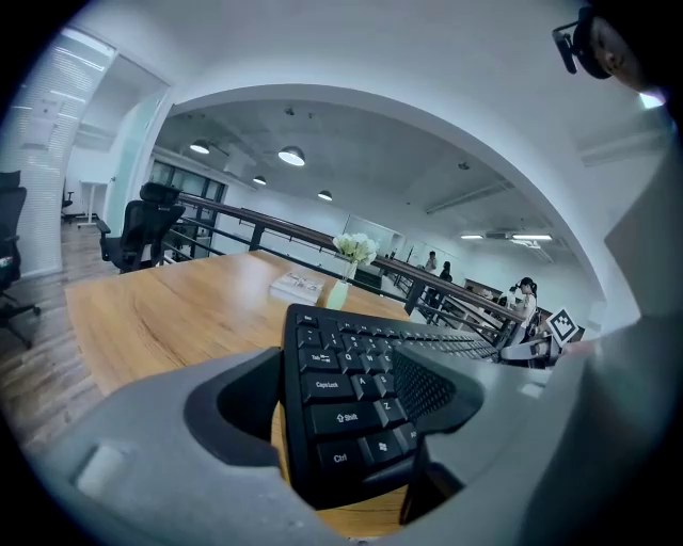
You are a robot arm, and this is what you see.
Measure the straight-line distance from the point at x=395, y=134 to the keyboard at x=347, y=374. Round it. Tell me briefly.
Straight line: 4.0 m.
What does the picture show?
A gripper holds a black keyboard over a wooden table with a vase of white flowers, in an office with chairs, a railing and people in the background.
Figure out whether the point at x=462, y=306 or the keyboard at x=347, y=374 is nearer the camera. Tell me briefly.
The keyboard at x=347, y=374 is the nearer one.
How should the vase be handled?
Grip it gently and keep it upright so the flowers don't spill out.
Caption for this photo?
Gripper at work in a bright office
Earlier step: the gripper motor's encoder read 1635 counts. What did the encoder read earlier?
The encoder read 1635 counts.
